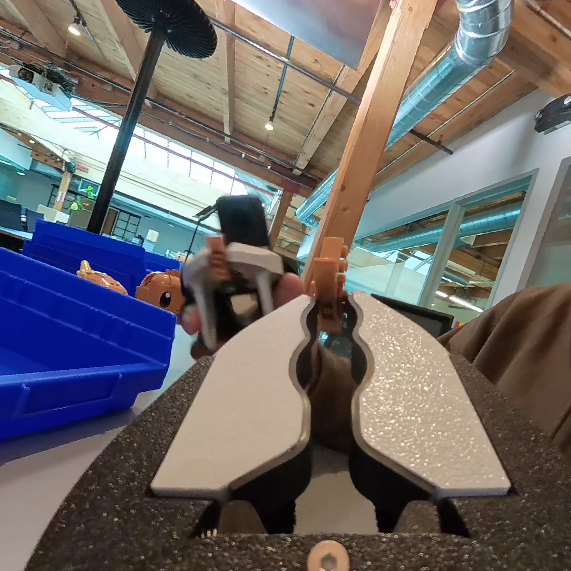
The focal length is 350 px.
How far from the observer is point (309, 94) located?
4.530m

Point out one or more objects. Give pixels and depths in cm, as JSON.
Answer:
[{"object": "blue bin", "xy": [48, 358], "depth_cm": 41.2}, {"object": "tan brick assembly", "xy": [327, 272], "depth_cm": 12.7}]

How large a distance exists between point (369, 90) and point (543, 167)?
1.317m

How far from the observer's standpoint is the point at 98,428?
1.018ft

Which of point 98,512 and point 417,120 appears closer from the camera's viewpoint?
point 98,512

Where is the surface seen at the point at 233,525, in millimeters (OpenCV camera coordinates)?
(-8, 39, 55)

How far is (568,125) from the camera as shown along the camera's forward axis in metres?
2.187

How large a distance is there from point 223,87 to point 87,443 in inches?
216.31

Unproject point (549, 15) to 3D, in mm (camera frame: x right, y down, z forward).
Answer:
(1507, -1511, 1986)

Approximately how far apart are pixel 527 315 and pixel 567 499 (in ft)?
1.203

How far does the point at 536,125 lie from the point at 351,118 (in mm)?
2545

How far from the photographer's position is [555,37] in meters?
2.058

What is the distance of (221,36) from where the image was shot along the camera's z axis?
384.2 centimetres

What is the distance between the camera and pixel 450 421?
6.9cm

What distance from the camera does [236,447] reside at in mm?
69

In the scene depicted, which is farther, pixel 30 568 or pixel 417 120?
pixel 417 120

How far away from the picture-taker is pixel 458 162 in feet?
11.147
